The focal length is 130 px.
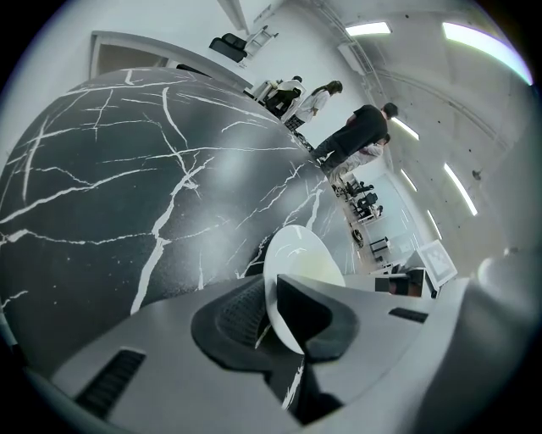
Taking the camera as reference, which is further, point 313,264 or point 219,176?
point 313,264

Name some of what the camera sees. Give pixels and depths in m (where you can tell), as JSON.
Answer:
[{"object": "plate", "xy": [301, 263], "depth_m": 0.165}, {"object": "marble tabletop", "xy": [127, 169]}]

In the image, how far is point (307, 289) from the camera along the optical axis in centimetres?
7.7

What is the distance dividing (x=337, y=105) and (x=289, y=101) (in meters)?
2.345

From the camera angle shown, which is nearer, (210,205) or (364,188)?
(210,205)

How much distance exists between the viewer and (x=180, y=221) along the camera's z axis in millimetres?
96

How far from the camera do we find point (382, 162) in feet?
13.654

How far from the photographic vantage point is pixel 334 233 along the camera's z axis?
1.026 ft

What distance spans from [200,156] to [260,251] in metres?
0.135

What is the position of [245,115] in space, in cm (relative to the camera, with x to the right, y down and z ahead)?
(-6.6, -26.1, 28.1)

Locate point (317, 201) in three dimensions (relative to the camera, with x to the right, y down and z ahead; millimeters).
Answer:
(121, -38, 322)

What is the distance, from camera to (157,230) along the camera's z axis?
0.261 feet

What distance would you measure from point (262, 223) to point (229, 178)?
0.070 metres

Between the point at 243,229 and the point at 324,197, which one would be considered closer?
the point at 243,229

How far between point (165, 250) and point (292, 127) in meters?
2.882

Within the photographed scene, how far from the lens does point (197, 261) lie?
0.092 m

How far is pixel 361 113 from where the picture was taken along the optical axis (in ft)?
3.656

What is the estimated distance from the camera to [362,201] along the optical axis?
4.619 meters
